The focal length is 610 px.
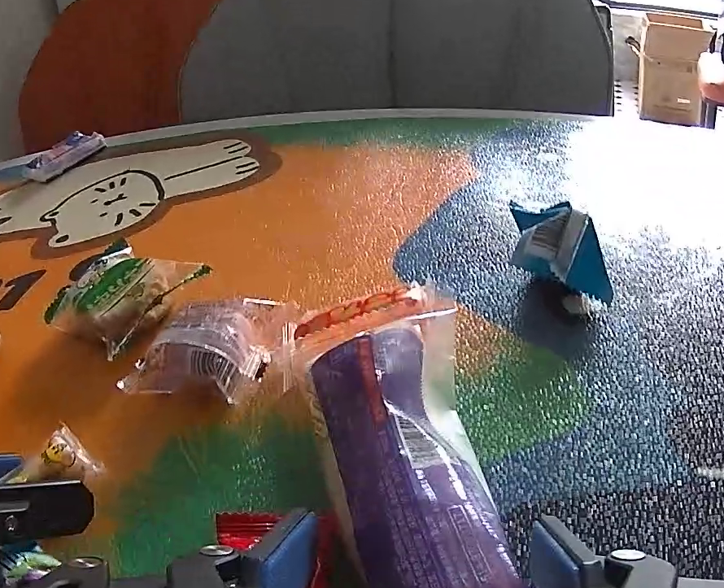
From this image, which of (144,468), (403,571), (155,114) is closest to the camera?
(403,571)

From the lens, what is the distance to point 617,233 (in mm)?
279

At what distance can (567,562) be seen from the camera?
0.295 feet

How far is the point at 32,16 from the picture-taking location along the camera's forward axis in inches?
37.70

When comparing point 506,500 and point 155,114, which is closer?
point 506,500

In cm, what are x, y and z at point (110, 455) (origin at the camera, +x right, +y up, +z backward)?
(-9.8, -5.8, -21.3)

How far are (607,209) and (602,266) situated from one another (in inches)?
3.19

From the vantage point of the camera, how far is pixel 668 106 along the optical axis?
6.929 feet

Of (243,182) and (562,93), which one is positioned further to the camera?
(562,93)

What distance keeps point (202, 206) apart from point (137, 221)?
0.152 ft

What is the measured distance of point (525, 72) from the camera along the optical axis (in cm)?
54.3

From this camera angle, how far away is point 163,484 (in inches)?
7.78

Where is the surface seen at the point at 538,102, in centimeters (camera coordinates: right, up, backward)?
(16.1, 18.5, -53.8)

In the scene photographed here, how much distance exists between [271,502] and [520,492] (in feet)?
0.258

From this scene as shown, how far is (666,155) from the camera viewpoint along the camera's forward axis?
0.346 m

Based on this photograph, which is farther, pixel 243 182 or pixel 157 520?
pixel 243 182

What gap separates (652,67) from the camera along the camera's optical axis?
207.0 centimetres

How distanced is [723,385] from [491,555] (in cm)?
13.3

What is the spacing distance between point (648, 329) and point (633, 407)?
0.044m

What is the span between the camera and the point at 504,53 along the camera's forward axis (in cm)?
55.9

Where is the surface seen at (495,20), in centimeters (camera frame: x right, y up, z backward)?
(12.5, 27.8, -55.6)

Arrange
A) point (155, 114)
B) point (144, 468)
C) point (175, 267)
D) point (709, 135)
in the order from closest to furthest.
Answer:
point (144, 468), point (175, 267), point (709, 135), point (155, 114)

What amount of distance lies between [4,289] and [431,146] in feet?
0.959
